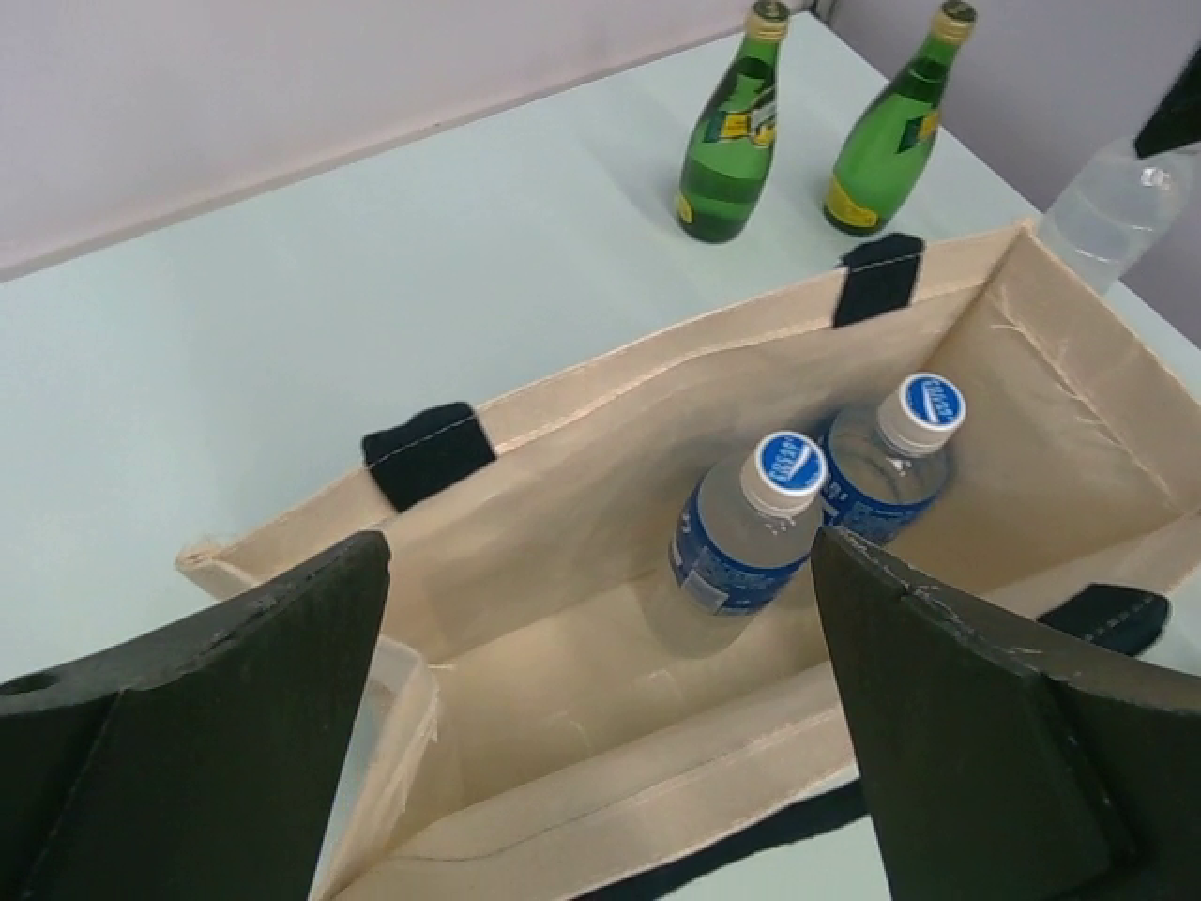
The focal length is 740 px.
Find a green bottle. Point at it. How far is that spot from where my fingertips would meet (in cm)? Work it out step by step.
Where the fingertips would meet: at (597, 543), depth ~ 14.9 cm
Green bottle: at (890, 141), depth ~ 56.3 cm
Forward = object depth - fingertip depth = 56.3 - 14.9 = 41.4 cm
Right of the fingertips ~ 22.1 cm
Down from the fingertips ~ -26.1 cm
Distance = sqrt(forward**2 + right**2 + down**2) = sqrt(41.4**2 + 22.1**2 + (-26.1)**2) = 53.7 cm
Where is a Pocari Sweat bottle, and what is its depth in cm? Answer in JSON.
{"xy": [747, 524], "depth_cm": 32.0}
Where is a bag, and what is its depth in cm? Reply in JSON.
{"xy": [539, 586], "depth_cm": 41.6}
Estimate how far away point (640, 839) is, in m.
0.203
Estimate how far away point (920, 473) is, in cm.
33.6
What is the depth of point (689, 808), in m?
0.210
